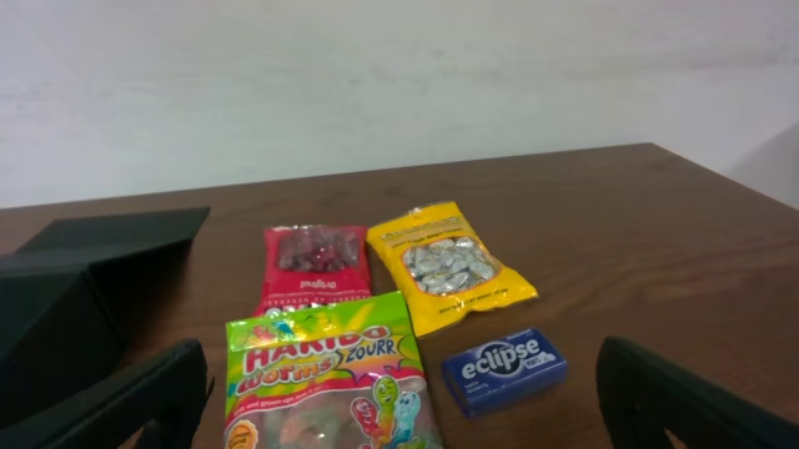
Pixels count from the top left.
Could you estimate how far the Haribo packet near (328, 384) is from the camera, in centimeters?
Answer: 26.5cm
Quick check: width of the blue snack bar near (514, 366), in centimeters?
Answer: 4.0cm
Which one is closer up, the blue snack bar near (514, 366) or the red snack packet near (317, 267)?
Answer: The blue snack bar
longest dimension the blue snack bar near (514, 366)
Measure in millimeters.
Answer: 79mm
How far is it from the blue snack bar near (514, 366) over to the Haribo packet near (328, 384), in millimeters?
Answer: 125mm
